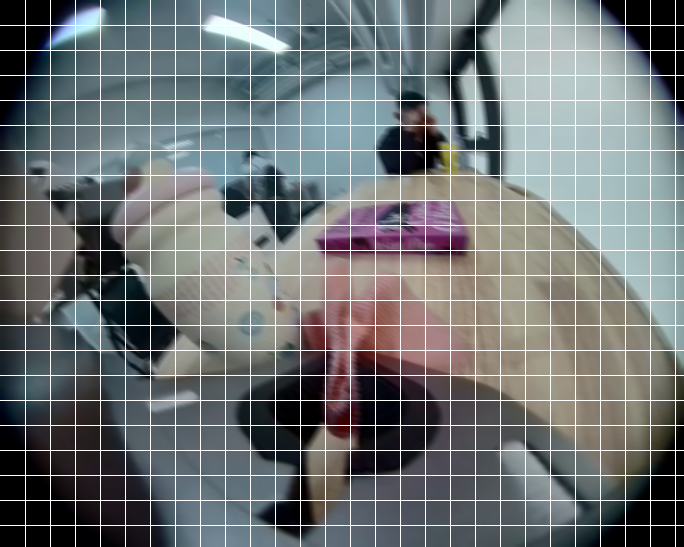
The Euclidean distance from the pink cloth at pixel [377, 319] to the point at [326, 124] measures 366 centimeters.
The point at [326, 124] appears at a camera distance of 244 centimeters.
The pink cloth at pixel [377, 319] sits 11 centimeters from the camera.
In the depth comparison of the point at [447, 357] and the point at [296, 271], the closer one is the point at [447, 357].
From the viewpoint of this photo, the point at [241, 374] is 6 centimeters away.
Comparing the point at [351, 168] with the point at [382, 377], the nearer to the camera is the point at [382, 377].
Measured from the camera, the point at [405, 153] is 77 centimeters away.
